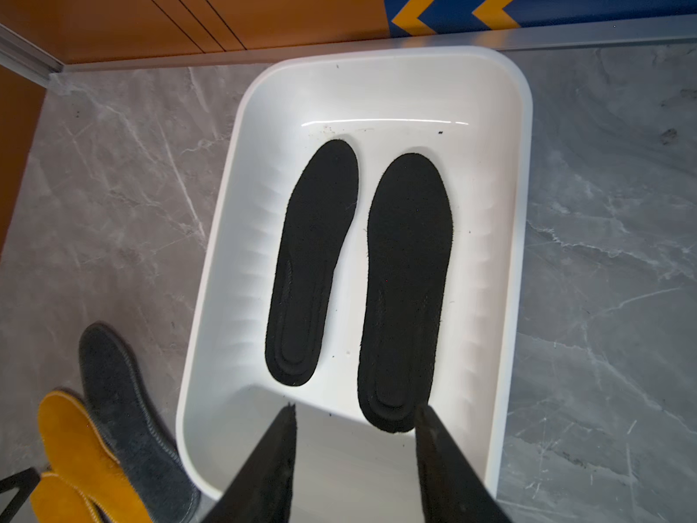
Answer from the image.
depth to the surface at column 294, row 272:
30.8 centimetres
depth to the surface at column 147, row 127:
42.0 centimetres
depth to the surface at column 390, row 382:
26.4 centimetres
